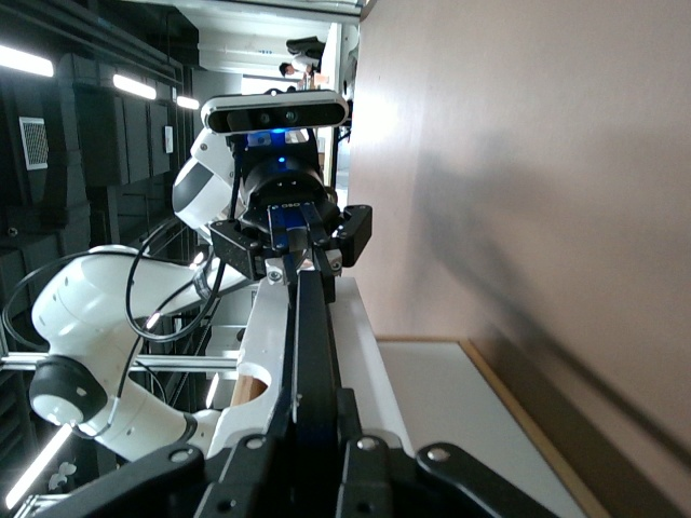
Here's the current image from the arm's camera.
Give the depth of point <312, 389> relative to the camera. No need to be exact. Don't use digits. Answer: Fifteen centimetres
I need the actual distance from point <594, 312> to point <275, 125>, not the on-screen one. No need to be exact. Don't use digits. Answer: Twenty-four centimetres
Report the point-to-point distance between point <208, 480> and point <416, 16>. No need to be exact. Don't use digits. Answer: Sixty-eight centimetres
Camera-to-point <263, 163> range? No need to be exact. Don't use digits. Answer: Thirty-three centimetres
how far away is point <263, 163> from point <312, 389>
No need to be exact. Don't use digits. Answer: Twenty-three centimetres
